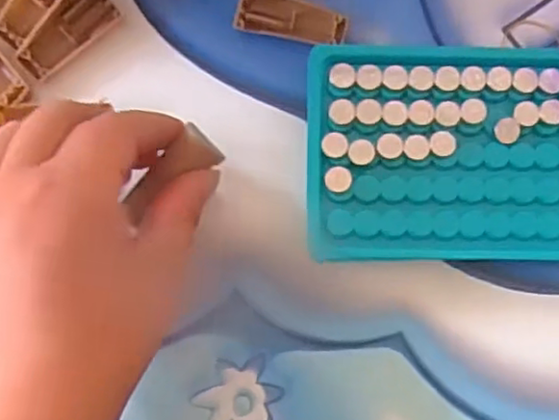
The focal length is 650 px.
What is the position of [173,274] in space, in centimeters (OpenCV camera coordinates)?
(-3.9, 2.5, 25.1)

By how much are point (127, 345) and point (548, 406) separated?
187mm

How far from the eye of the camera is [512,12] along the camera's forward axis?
12.05 inches

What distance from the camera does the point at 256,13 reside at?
0.304m

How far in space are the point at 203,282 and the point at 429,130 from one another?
11.9 centimetres

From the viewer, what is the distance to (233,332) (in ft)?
0.951

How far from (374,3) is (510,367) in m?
0.182

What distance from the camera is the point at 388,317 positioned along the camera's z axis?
0.290 m

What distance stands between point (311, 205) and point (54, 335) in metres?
0.114

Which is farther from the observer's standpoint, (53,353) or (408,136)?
(408,136)

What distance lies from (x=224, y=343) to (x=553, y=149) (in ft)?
0.557

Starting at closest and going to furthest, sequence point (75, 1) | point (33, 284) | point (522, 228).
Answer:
point (33, 284) < point (522, 228) < point (75, 1)

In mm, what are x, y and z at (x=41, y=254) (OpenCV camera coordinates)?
(-75, 15, 217)

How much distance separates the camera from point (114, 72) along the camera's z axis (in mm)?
313

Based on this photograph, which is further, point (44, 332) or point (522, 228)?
point (522, 228)

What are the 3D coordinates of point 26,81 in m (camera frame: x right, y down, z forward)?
(-0.111, -0.056, 0.309)

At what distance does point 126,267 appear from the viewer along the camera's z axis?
0.235 m

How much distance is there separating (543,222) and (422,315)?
0.068 meters

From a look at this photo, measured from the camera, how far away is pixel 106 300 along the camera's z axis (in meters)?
0.230

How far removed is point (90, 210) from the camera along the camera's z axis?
22.3cm

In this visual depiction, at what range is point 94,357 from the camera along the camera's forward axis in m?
0.228

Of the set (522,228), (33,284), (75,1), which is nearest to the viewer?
(33,284)

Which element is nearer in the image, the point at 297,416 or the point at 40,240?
the point at 40,240
